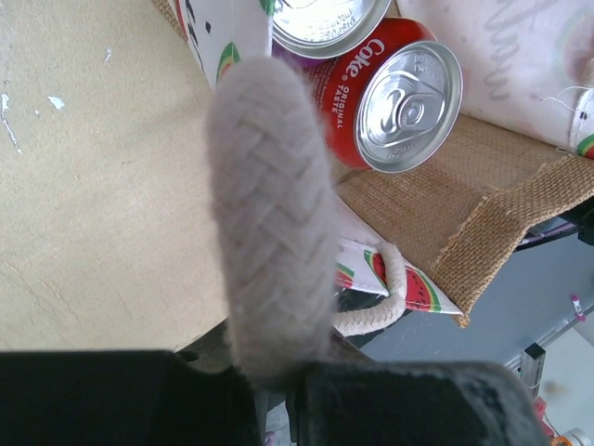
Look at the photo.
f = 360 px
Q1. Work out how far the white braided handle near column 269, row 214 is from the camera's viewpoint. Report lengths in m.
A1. ~0.068 metres

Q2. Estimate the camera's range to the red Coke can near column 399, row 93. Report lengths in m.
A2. ~0.142 metres

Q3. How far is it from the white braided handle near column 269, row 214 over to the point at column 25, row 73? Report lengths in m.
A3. ~0.186 metres

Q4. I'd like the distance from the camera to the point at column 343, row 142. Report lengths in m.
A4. ~0.149 metres

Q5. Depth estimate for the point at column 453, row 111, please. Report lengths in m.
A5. ~0.158 metres

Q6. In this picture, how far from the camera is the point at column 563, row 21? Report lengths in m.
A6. ~0.176 metres

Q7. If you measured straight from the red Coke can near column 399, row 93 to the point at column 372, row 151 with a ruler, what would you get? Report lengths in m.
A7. ~0.025 metres

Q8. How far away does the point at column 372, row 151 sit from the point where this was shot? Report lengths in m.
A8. ~0.152 metres

